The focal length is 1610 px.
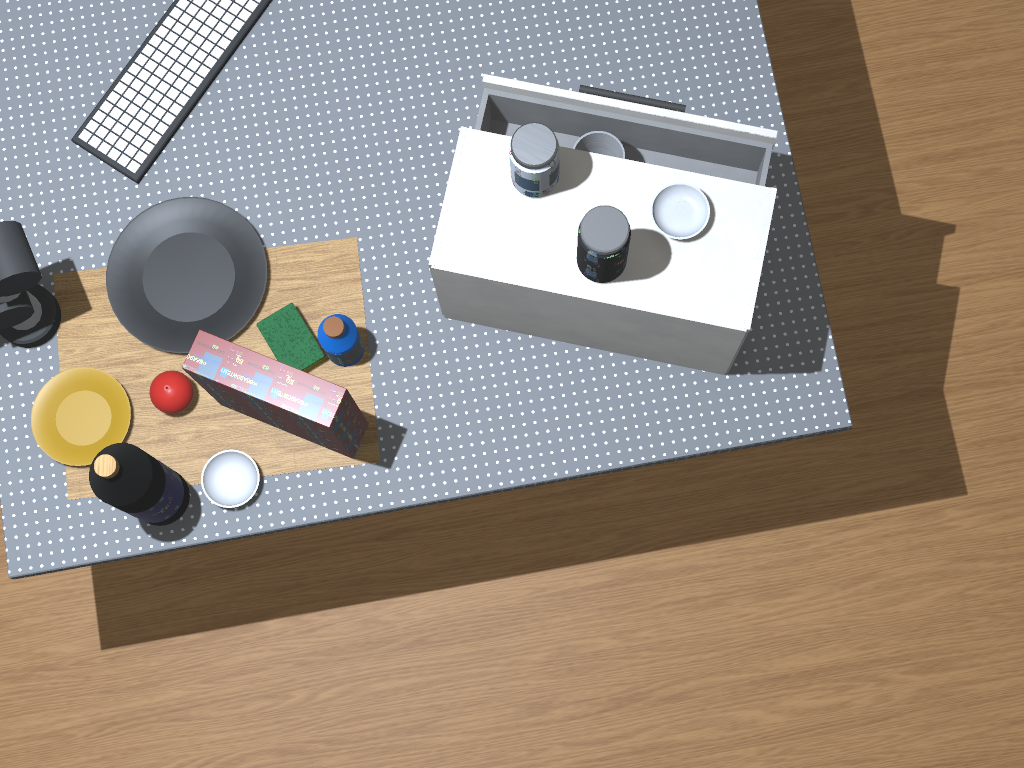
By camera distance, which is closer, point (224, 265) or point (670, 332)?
point (670, 332)

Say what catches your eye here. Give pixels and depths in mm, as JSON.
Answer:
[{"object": "keyboard", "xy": [165, 82], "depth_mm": 2567}, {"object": "bowl", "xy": [680, 210], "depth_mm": 2217}]

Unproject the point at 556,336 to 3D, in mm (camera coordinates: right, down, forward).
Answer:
(68, -72, 2452)

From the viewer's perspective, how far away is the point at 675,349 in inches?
93.29

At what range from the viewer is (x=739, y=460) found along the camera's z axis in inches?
121.06

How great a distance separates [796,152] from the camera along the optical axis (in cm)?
319.7

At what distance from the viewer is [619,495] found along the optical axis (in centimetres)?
306.7

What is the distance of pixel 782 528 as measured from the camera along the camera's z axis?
3047mm

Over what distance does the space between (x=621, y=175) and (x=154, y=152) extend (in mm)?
784

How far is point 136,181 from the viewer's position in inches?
99.84

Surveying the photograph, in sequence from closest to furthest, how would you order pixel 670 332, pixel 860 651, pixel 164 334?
1. pixel 670 332
2. pixel 164 334
3. pixel 860 651

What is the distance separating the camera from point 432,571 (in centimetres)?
304.7

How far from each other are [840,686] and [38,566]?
1.46 meters

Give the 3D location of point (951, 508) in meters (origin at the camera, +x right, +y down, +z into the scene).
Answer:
(0.831, 0.235, 3.046)

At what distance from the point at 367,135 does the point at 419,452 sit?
51.7cm

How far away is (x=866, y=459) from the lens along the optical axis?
3.07 metres

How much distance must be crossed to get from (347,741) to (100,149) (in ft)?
3.86

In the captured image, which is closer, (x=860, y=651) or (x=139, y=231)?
(x=139, y=231)
